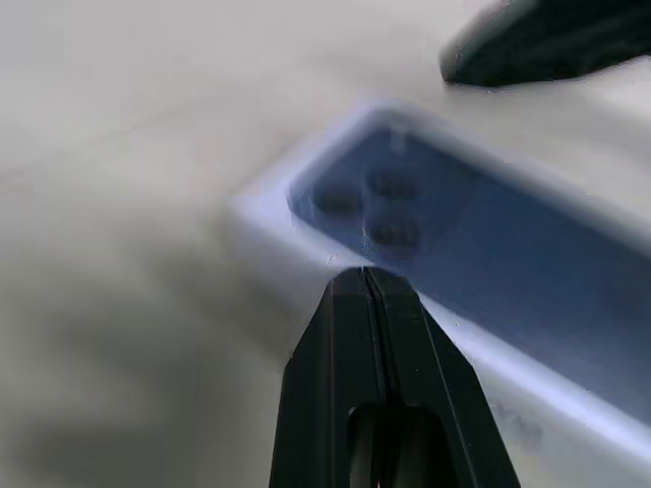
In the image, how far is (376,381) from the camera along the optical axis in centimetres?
6.0

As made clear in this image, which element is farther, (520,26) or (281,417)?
(520,26)

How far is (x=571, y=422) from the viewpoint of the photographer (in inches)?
3.54

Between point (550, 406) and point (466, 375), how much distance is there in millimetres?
45

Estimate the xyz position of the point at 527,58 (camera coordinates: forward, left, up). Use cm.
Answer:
(11.8, -6.0, 5.6)

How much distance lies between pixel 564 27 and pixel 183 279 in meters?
0.139

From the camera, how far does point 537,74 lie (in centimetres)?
11.8

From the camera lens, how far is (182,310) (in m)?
0.126

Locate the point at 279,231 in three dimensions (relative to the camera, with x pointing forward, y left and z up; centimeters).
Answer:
(12.2, 1.4, 0.4)

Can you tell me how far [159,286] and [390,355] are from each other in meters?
0.094

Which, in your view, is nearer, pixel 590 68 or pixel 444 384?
pixel 444 384

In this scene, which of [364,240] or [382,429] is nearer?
[382,429]

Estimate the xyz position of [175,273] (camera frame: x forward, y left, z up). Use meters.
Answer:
(0.133, 0.050, -0.010)

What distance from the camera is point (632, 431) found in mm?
89

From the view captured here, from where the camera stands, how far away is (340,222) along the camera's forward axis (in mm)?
121

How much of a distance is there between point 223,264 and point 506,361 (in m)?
0.088

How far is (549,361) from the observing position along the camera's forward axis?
9.6cm

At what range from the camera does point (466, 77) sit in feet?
0.421

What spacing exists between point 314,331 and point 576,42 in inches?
4.42

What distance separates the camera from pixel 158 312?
0.410ft
